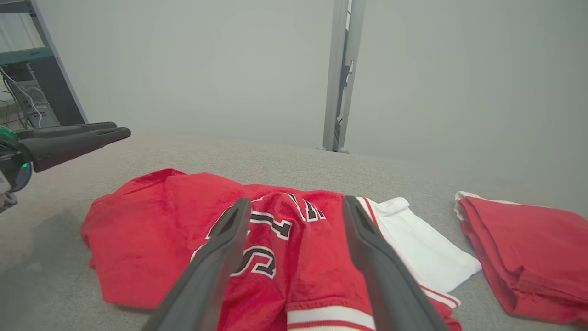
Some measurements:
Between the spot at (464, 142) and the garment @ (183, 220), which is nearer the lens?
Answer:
garment @ (183, 220)
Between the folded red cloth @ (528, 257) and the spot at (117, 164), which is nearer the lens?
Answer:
folded red cloth @ (528, 257)
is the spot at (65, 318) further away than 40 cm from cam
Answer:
Nope.
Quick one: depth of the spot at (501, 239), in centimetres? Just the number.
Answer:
21.9
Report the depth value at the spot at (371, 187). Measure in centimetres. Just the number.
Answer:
33.7
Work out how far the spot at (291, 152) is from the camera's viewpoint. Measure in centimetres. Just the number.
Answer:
43.8
